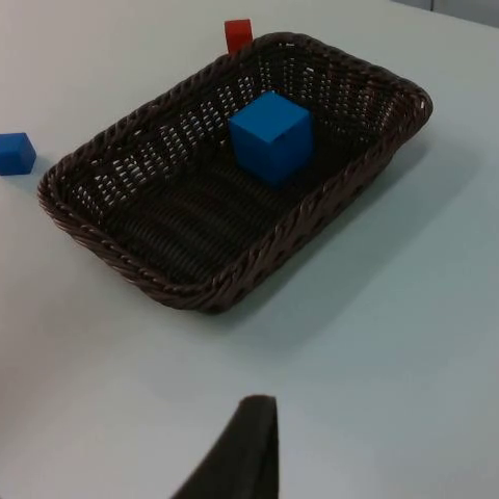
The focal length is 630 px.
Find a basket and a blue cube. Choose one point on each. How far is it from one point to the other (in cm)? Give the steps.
Basket: pixel (315, 203), depth ≈ 45.9 cm
Blue cube: pixel (271, 136), depth ≈ 50.5 cm
Offset in the image plane ≈ 6.7 cm
Depth offset = 50.5 - 45.9 = 4.6 cm
Total distance = √(offset in the image plane² + depth offset²) = √(6.7² + 4.6²) = 8.1 cm
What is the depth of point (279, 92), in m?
0.614
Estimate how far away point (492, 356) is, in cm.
43.9
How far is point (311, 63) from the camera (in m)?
0.590
